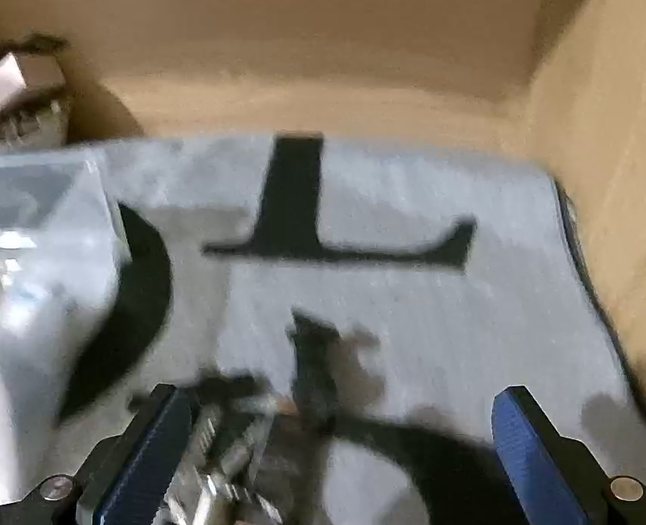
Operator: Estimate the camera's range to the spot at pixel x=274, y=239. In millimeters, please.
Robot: 290 mm
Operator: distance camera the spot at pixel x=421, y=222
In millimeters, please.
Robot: 305 mm
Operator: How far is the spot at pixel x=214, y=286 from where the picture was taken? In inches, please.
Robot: 10.3 in
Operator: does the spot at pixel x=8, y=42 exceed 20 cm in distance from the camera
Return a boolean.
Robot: true
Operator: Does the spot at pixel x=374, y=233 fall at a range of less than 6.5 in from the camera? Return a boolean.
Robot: false
